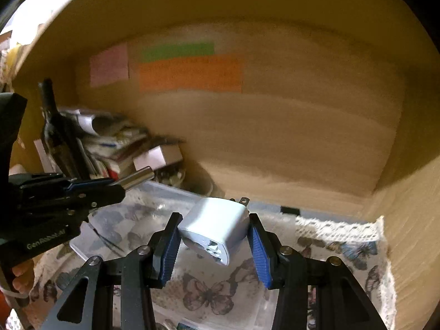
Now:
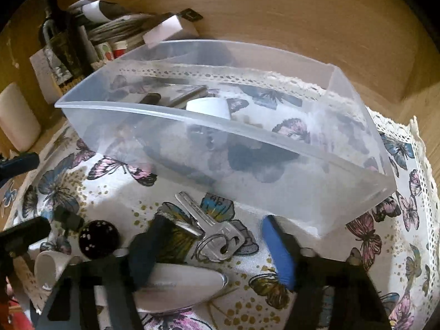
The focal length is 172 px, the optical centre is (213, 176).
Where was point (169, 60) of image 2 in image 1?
[155, 194]
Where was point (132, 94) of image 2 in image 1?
[126, 219]
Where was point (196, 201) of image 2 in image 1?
[175, 325]
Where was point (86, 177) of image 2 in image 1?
hidden
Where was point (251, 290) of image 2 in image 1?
out of view
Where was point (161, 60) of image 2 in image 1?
[148, 192]
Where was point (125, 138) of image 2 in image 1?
hidden
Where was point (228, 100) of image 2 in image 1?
hidden
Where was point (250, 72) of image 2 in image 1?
hidden
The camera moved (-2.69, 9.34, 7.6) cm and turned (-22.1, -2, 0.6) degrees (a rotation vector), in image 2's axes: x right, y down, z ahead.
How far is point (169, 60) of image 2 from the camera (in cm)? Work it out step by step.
In image 1: (155, 194)
Lens distortion: too large to triangulate
Depth by eye ≈ 20.6 cm
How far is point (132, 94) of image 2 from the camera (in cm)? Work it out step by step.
In image 1: (126, 219)
Lens distortion: too large to triangulate
Depth by eye ≈ 21.4 cm
